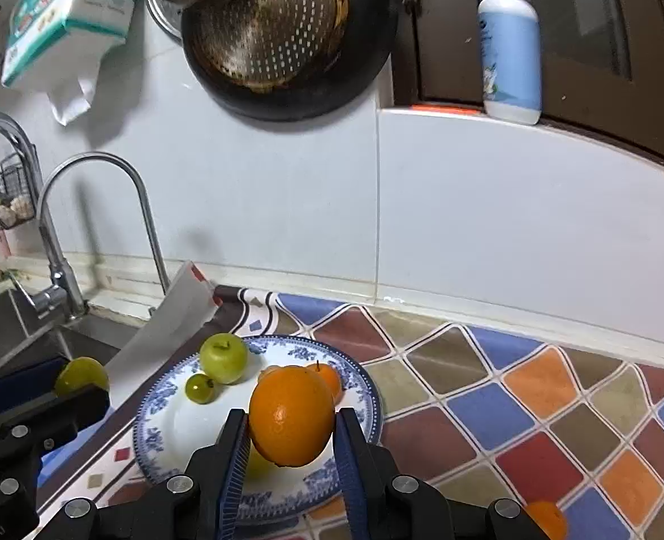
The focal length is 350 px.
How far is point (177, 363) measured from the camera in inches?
13.03

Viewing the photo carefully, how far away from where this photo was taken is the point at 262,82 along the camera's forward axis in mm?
291

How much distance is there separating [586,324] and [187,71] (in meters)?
0.533

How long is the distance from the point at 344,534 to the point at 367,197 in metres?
0.298

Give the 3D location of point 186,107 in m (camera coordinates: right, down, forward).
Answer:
(-0.167, -0.204, 0.366)

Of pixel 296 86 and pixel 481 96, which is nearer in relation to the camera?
pixel 296 86

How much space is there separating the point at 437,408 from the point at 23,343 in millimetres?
632

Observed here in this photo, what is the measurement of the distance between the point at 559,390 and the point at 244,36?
461 millimetres

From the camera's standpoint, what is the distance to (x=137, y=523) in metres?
0.050

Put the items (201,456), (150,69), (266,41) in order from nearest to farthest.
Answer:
(201,456) → (266,41) → (150,69)

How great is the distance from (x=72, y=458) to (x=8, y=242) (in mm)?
924

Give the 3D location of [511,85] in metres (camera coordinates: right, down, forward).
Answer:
(0.169, -0.176, 0.261)

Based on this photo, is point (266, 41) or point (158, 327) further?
point (158, 327)

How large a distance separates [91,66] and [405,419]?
21.20 inches

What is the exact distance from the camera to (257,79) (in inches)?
11.38

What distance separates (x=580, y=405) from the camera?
27.7 cm

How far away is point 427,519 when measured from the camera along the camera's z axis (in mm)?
59

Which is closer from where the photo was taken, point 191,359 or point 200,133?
point 191,359

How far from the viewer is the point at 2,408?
0.315ft

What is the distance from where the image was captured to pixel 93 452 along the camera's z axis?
22.8 cm

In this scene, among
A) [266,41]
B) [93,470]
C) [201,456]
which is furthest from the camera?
[266,41]

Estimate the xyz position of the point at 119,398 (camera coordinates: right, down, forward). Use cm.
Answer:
(-22.4, 13.1, 30.0)

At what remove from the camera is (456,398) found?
0.301 m
